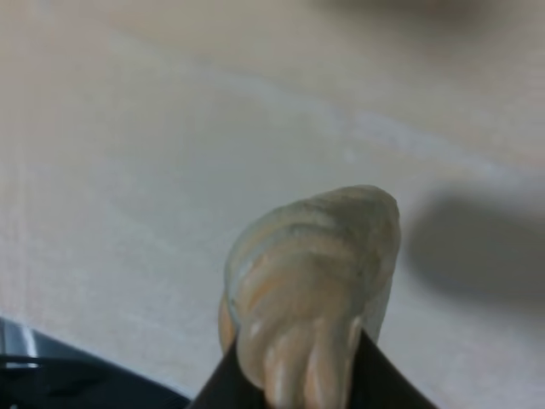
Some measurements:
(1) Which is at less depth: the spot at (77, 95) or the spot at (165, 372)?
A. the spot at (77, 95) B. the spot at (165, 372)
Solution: A
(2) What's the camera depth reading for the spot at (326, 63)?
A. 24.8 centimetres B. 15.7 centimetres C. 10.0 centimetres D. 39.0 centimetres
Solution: A
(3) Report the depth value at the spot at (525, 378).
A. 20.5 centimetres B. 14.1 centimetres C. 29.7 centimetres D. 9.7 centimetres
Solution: D
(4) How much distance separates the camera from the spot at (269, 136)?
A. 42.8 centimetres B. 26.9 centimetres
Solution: B
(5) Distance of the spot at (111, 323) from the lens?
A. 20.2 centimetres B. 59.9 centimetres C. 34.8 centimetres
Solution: C
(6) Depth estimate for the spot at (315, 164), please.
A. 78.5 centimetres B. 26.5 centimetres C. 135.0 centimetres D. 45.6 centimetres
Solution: B
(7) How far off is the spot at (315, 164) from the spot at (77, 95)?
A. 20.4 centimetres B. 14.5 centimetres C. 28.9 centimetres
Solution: B
